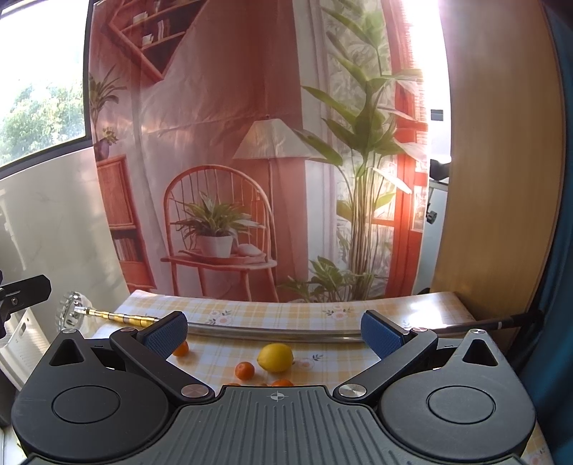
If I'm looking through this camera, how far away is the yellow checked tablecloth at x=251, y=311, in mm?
626 millimeters
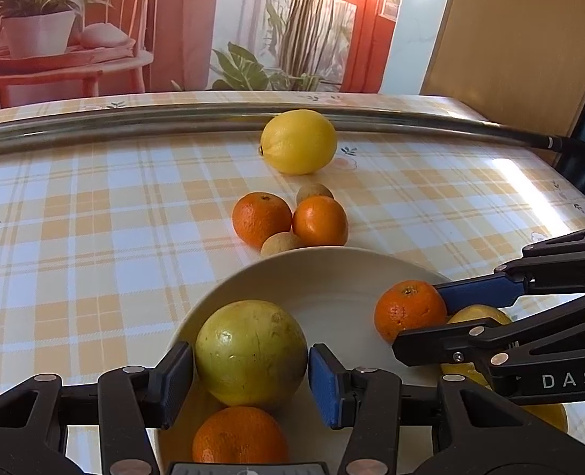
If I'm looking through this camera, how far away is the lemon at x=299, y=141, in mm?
303 millimeters
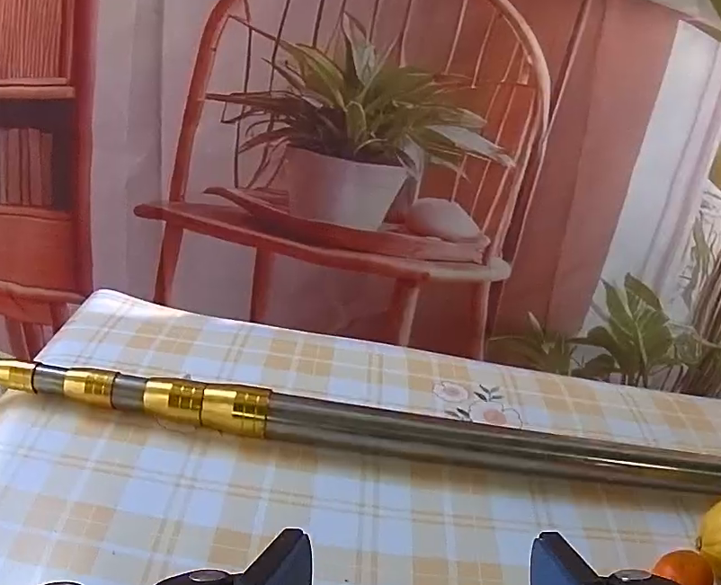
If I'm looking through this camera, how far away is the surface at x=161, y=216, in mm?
811 millimeters
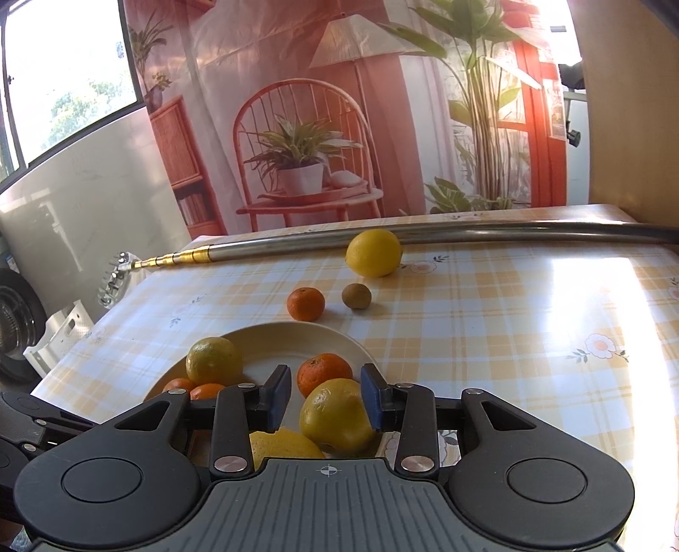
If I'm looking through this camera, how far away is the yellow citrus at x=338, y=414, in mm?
164 millimeters
